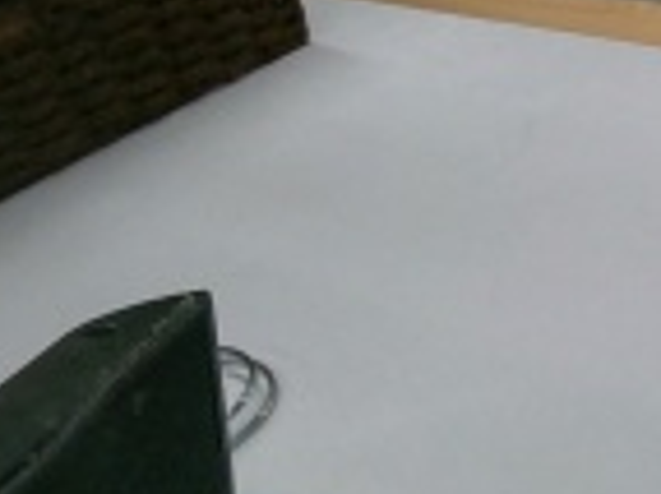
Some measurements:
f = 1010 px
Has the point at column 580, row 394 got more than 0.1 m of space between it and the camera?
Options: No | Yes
Yes
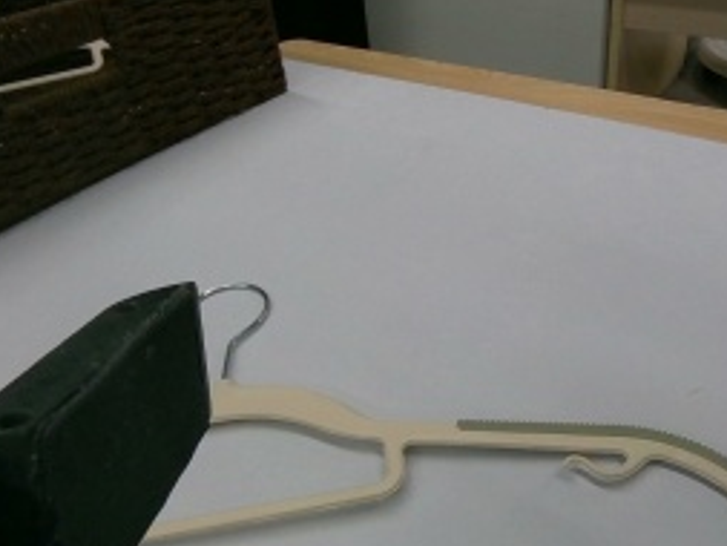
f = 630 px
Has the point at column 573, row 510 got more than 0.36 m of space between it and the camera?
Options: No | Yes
No
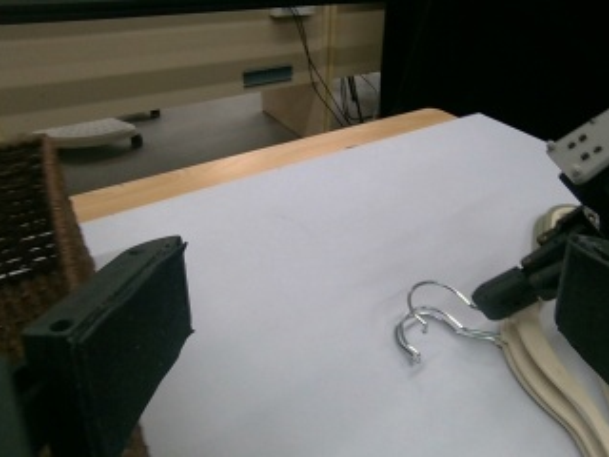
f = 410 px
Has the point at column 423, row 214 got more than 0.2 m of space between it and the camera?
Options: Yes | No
Yes
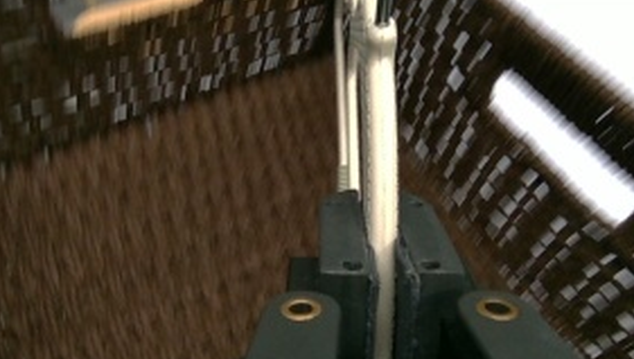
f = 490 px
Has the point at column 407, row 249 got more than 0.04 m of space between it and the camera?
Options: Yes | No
Yes
